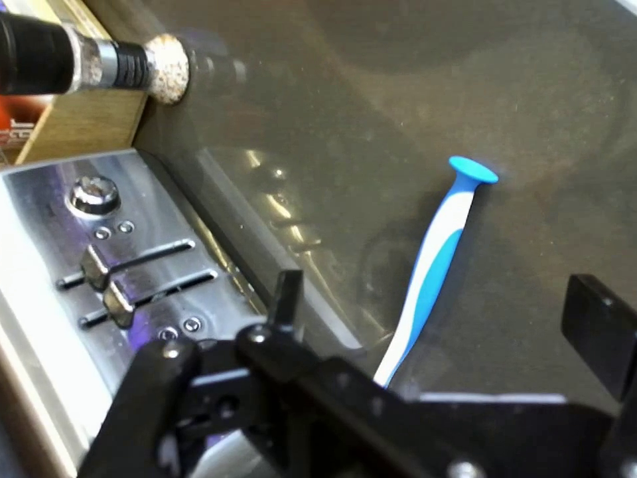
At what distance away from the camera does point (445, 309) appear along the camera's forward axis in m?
0.325

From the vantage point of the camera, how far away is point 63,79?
37.6 centimetres

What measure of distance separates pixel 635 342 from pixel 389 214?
226mm

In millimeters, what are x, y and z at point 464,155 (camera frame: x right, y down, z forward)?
(90, -52, 297)

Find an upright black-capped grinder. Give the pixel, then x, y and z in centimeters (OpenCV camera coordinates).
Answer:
(83, 63), at (-17.9, -13.5, 38.4)

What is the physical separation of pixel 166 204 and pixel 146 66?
0.120m

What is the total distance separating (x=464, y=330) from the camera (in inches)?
12.57

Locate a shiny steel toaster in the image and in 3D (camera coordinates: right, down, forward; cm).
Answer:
(41, 265), at (-19.3, 1.9, 35.2)

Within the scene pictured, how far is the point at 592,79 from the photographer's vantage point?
245 mm

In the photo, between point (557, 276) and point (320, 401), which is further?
point (557, 276)

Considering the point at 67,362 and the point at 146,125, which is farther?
the point at 146,125

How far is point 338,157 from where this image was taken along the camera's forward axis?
36.0 centimetres

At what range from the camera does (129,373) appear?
102mm

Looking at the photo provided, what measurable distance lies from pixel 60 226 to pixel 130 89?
0.140m

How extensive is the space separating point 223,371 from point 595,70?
0.791 feet

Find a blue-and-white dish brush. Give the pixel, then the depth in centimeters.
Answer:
(428, 282), 31.8 centimeters

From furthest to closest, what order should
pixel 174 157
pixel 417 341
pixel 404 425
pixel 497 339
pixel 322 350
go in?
1. pixel 174 157
2. pixel 322 350
3. pixel 417 341
4. pixel 497 339
5. pixel 404 425

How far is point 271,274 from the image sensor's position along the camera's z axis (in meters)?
0.426

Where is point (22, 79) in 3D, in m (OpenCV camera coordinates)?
(-0.208, -0.112, 0.355)

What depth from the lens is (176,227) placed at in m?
0.420
